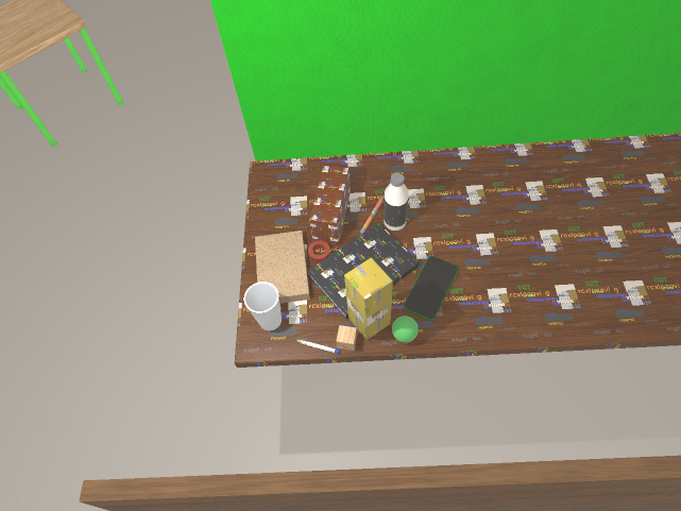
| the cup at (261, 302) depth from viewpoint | 1.18m |
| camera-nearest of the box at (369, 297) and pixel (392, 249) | the box at (369, 297) |
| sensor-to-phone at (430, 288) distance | 1.22m |
